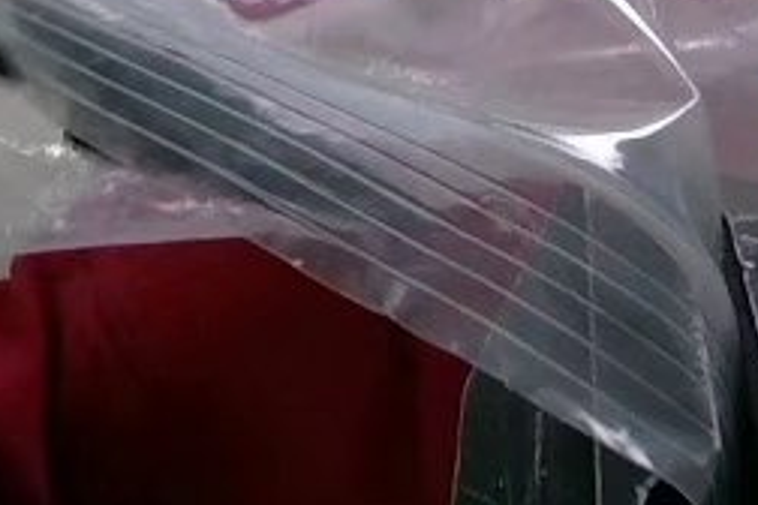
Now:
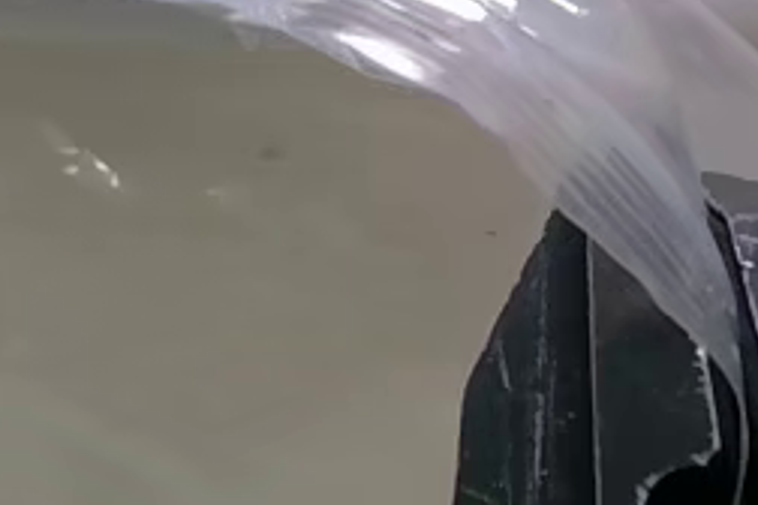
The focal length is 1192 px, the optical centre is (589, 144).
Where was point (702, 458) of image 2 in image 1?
on the gripper
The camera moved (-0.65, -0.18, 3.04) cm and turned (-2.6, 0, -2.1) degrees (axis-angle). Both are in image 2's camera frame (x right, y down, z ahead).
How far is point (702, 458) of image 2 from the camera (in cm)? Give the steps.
Match in image 1: it moves with the camera, so can't triangulate
Depth ≈ 6.5 cm
